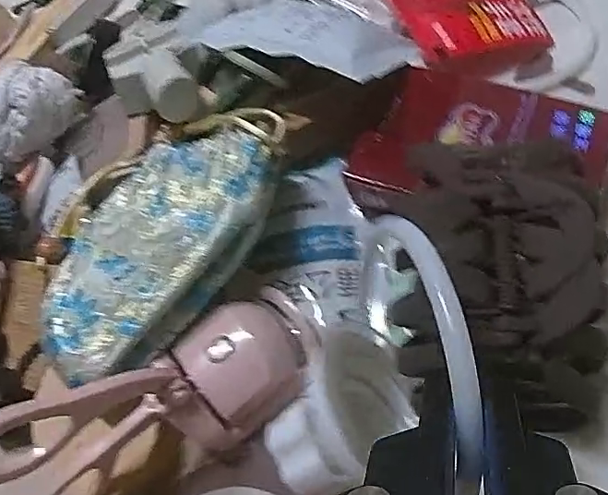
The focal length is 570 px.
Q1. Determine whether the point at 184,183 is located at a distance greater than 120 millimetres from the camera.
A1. Yes.

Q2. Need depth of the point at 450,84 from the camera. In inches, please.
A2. 7.7 inches.

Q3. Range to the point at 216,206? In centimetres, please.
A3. 19.1 centimetres.

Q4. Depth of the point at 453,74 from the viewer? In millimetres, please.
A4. 215 millimetres.

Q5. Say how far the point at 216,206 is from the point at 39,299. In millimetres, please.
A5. 101 millimetres.

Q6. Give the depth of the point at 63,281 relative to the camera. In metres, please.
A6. 0.213 metres.

